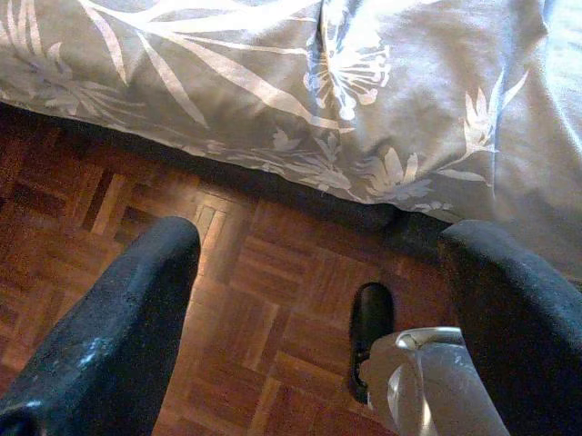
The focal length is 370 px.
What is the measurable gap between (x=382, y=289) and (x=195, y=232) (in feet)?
1.981

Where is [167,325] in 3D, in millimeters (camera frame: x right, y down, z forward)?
(-26, 23, 77)

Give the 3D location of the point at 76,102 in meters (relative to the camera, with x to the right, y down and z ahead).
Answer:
(-0.239, -0.129, 0.411)

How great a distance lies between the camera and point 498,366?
0.247 ft

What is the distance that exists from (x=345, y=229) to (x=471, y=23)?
1.531 ft

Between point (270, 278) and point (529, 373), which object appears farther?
point (270, 278)

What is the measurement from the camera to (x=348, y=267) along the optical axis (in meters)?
0.675

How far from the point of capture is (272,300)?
0.683m

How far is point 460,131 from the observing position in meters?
0.250

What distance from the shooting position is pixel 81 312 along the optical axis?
0.202ft

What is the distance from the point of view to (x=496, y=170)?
255 mm

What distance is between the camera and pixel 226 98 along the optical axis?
0.292m

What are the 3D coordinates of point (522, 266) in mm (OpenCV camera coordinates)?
(47, 10, 72)

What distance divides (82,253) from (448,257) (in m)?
0.774

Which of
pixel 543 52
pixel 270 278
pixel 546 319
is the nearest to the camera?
pixel 546 319

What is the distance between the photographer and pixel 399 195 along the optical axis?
33.1 centimetres

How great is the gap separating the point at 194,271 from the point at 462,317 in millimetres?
71

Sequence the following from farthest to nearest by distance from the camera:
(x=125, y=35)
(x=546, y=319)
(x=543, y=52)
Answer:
(x=125, y=35), (x=543, y=52), (x=546, y=319)

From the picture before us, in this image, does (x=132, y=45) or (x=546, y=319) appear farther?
(x=132, y=45)

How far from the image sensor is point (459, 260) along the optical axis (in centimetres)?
9.2

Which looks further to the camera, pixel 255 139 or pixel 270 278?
pixel 270 278

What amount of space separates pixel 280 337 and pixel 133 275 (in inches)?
25.34

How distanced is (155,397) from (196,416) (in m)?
0.704
